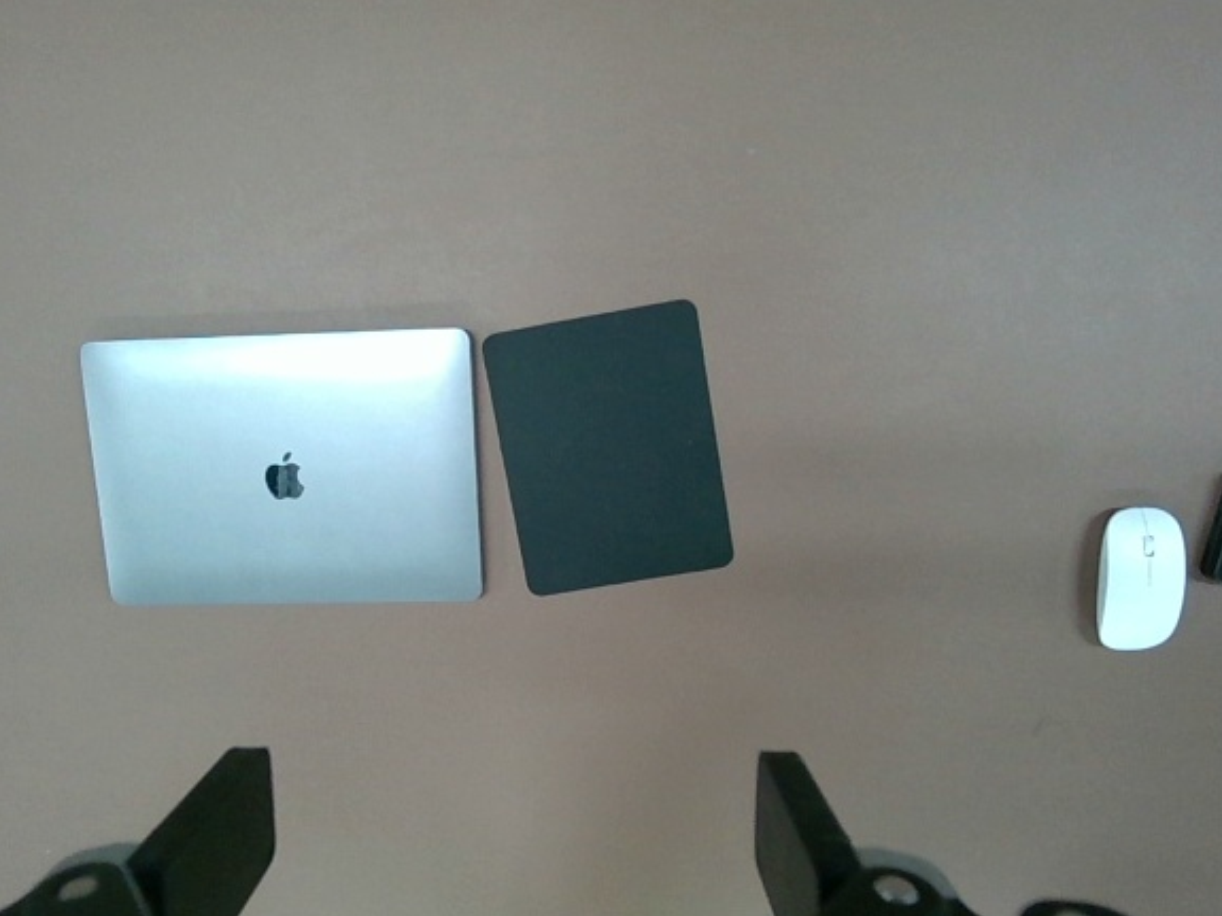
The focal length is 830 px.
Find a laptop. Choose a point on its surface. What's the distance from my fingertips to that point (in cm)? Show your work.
Where the fingertips would meet: pixel (514, 794), depth ≈ 16.4 cm
Laptop: pixel (277, 468), depth ≈ 64.1 cm
Ahead = object depth − fingertip depth = 64.1 − 16.4 = 47.7 cm
Right of the fingertips ≈ -21.4 cm
Down from the fingertips ≈ -7.4 cm
Distance = √(ahead² + right² + down²) = √(47.7² + (-21.4)² + (-7.4)²) = 52.8 cm
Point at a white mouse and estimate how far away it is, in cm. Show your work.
Pixel: (1142, 574)
Edges: (1141, 509), (1141, 649)
Apparent span = 649 − 509 = 140 px
True span ≈ 11.0 cm
Distance = focal length × true span / apparent span = 830 × 11.0 / 140 = 65.2 cm
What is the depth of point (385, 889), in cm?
70.6
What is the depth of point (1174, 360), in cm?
61.1
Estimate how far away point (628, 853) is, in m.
0.69
